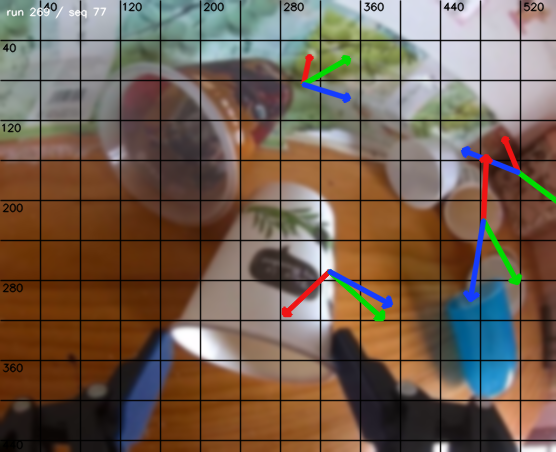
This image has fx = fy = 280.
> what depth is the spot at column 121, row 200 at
I'd estimate 15.2 centimetres.
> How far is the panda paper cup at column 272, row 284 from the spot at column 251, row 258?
Close to 1.4 centimetres.
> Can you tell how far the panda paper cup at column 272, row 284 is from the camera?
That's 9.9 centimetres.
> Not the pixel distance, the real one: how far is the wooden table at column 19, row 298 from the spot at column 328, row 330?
roughly 16.2 centimetres
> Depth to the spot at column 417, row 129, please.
Its depth is about 35.6 centimetres.
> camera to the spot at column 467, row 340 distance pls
The depth is 19.5 centimetres.
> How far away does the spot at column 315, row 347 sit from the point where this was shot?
It's 9.2 centimetres away.
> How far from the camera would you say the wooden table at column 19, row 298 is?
That's 10.2 centimetres.
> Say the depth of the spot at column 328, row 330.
It's 10.2 centimetres away.
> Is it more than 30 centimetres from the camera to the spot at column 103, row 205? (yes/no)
No.
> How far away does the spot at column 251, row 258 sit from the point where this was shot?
10.7 centimetres, roughly.
